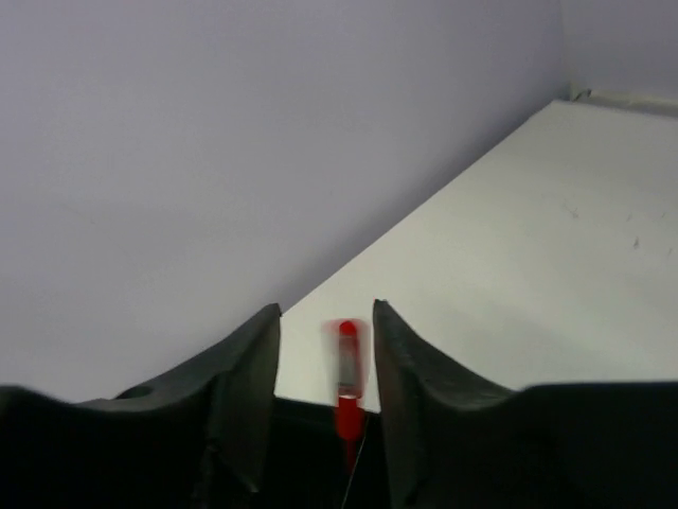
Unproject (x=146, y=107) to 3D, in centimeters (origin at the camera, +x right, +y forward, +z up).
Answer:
(-14.3, 30.5, 11.0)

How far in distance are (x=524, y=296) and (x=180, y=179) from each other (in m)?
0.28

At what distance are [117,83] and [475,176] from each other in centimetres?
32.4

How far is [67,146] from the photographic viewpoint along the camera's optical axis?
0.964 ft

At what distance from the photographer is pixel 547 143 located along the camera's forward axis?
41.2 centimetres

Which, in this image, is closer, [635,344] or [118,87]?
[635,344]

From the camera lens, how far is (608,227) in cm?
31.1

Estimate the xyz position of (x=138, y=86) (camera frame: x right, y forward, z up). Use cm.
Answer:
(-14.5, 29.7, 12.3)

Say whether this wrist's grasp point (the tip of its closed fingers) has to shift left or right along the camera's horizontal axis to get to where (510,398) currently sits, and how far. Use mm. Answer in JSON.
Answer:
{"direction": "right", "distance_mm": 19}

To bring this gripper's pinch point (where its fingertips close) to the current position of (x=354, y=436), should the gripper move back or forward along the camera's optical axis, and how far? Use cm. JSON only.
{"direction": "forward", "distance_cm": 2.3}

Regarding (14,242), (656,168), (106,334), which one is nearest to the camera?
(14,242)

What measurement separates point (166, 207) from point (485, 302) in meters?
0.26

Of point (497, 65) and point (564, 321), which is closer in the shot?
point (564, 321)

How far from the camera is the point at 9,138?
277mm

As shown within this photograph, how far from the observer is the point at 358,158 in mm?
402

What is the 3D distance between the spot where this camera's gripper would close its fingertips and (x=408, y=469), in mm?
94

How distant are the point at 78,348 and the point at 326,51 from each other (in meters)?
0.33

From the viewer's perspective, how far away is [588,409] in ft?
0.10

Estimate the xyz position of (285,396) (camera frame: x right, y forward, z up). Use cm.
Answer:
(-4.4, 33.2, -11.0)

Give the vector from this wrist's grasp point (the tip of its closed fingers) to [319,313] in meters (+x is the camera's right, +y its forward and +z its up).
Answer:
(-0.014, 0.232, -0.031)

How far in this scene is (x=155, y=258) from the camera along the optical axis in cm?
35.6

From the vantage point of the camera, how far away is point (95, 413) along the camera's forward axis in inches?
1.54

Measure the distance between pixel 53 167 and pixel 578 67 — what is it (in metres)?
0.52

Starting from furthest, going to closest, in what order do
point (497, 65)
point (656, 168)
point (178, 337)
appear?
point (497, 65) > point (178, 337) > point (656, 168)

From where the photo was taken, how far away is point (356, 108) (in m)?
0.38

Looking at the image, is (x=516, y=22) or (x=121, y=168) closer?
(x=121, y=168)

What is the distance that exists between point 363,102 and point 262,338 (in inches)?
12.58
